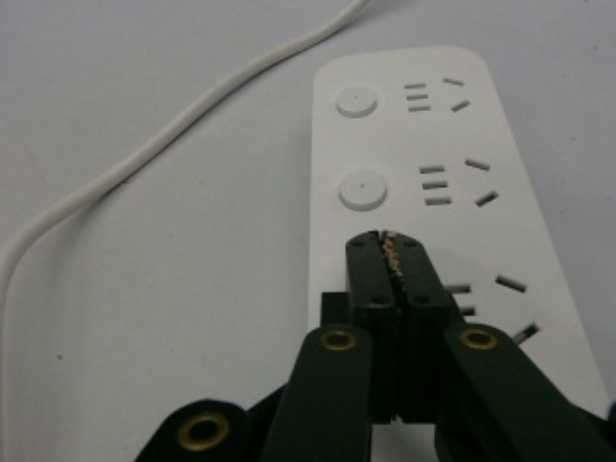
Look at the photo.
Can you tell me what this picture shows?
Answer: A dark gripper with closed jaws is over a white power strip on a pale surface, with a white cable curving along the left.
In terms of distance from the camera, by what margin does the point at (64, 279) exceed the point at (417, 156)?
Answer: 3.3cm
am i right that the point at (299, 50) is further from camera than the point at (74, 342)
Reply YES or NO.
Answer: YES
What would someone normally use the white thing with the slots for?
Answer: Plugging in electrical devices
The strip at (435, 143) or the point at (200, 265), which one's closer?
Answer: the strip at (435, 143)
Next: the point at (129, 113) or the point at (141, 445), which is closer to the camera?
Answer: the point at (141, 445)
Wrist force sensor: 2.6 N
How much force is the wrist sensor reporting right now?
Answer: The wrist force sensor reads 2.6 N.
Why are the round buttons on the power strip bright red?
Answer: They aren't red; they're white.
